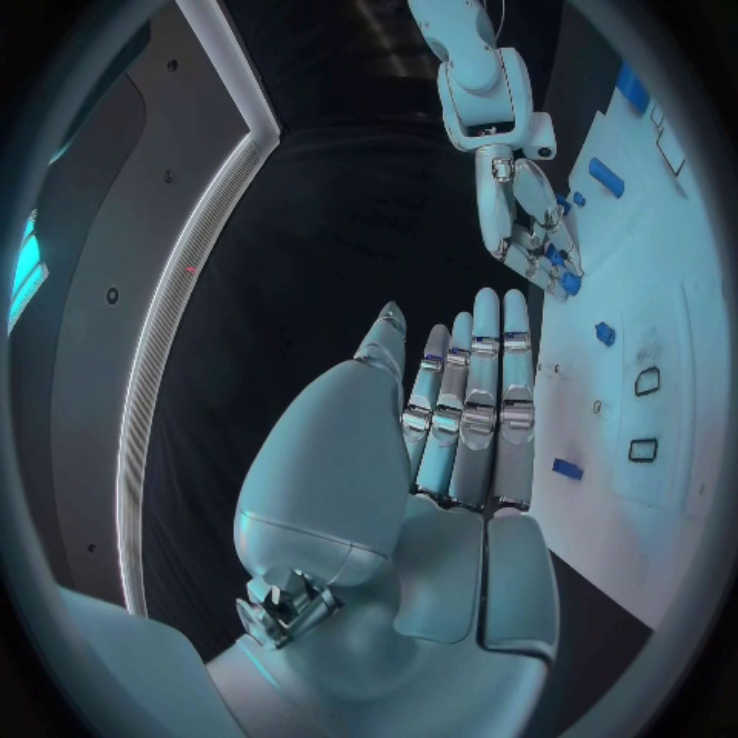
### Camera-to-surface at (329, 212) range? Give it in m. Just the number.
0.729

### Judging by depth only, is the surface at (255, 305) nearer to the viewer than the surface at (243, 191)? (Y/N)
Y

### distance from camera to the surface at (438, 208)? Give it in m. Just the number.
0.660

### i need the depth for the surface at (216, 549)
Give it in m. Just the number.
0.584

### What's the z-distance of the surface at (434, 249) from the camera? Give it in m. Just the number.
0.639

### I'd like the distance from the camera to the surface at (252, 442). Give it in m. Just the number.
0.634

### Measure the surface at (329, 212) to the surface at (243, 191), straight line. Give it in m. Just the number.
0.683

